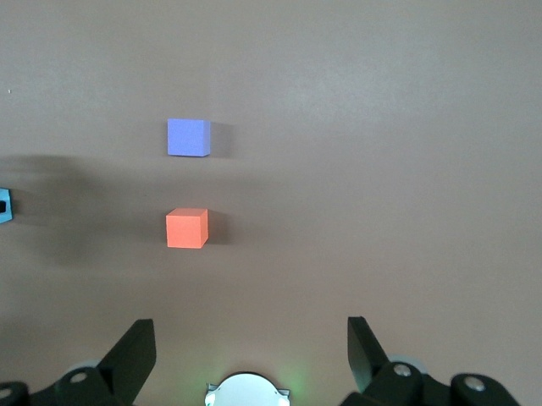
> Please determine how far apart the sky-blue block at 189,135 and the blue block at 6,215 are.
about 16.2 inches
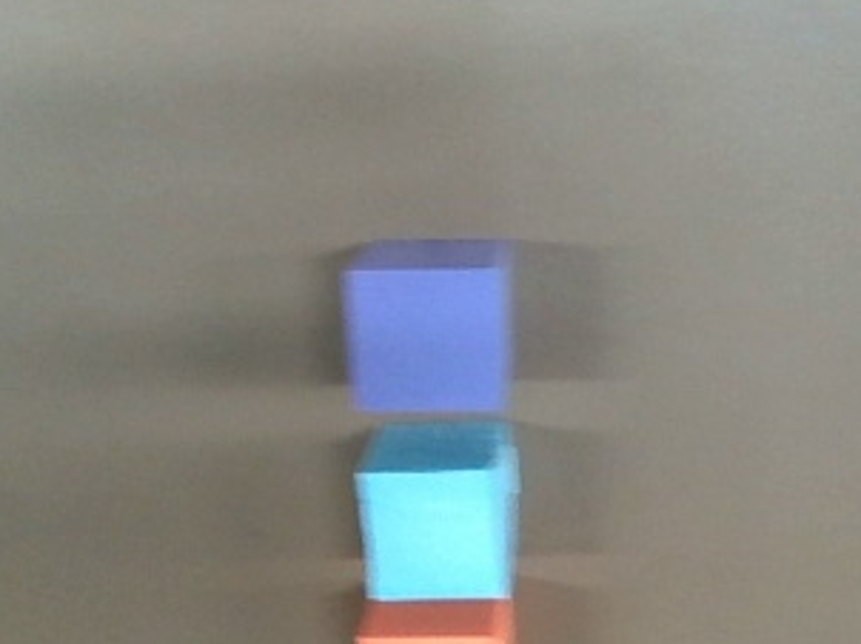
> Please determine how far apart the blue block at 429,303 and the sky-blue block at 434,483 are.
about 3.2 inches
